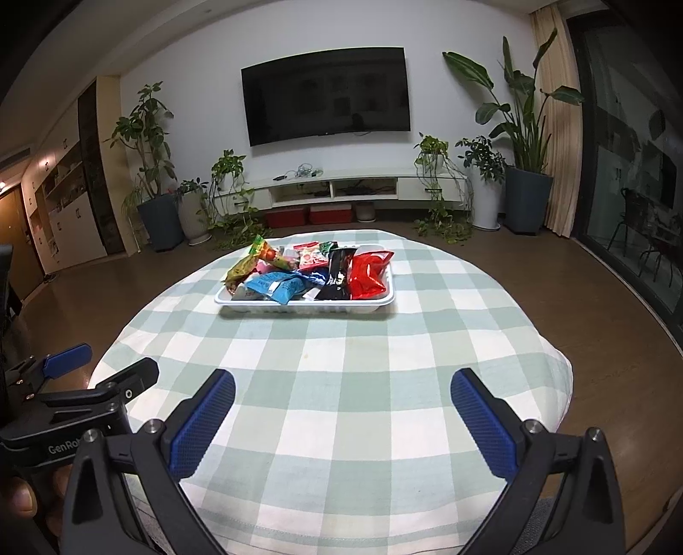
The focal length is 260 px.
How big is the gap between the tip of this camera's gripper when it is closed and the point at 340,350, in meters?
0.18

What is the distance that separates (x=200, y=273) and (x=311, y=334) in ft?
1.17

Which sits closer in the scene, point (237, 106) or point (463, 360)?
point (463, 360)

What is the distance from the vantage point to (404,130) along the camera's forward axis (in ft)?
5.68

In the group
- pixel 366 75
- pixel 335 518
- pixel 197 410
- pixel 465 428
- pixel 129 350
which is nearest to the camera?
pixel 197 410

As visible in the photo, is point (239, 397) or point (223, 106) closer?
point (239, 397)

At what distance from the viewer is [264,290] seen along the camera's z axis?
0.36 m

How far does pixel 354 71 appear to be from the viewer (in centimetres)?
148.3

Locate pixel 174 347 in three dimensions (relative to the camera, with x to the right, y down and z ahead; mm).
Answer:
(-250, 78, 327)

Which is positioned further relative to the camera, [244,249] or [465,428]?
[244,249]

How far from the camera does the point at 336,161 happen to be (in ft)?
6.43

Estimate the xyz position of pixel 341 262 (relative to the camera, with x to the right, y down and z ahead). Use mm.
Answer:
(-1, -49, 393)

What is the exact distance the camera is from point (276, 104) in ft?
5.45

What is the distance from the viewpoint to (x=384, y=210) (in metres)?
2.08

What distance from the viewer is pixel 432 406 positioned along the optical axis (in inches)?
9.07

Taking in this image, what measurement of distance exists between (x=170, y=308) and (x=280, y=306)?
0.24m

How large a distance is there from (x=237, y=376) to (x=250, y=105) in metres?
2.25

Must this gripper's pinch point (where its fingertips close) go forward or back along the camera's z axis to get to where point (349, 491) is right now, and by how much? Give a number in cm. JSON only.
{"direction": "forward", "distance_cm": 4.1}

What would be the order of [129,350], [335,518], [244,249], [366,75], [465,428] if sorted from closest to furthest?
[335,518]
[465,428]
[129,350]
[244,249]
[366,75]

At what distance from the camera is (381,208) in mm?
2055

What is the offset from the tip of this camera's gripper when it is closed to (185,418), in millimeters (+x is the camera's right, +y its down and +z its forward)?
(-53, 4, -61)

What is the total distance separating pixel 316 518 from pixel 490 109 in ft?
6.40

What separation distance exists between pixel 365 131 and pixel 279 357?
201.9cm

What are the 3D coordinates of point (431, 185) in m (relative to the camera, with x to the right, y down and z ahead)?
(0.639, -0.786, 1.676)

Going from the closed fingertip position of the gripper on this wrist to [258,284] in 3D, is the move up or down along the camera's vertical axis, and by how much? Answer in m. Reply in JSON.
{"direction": "up", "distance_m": 0.051}

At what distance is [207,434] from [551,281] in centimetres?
171.4

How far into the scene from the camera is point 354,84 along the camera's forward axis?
1.55 metres
